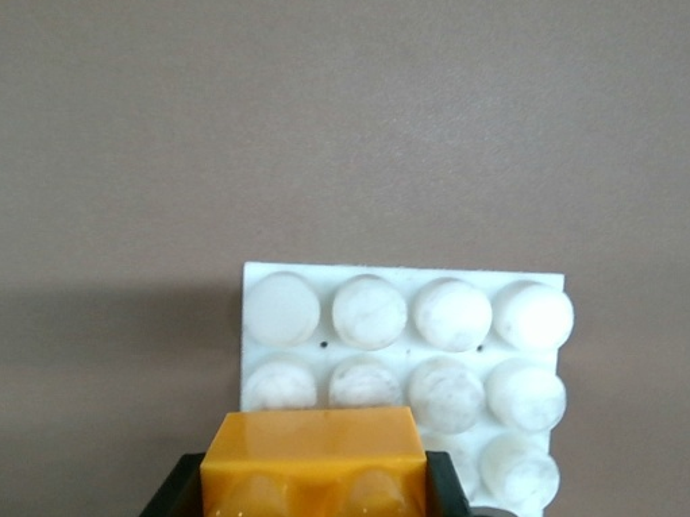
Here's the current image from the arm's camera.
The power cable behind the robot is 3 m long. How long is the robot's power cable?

3 m

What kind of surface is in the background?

It is a plain, smooth brown surface.

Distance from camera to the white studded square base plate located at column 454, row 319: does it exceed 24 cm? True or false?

false

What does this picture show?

A gripper holds a shiny orange-yellow toy block in front of a white plate covered with rows of round studs, against a plain brown background.

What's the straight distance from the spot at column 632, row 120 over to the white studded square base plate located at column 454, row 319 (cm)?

around 11.1 cm

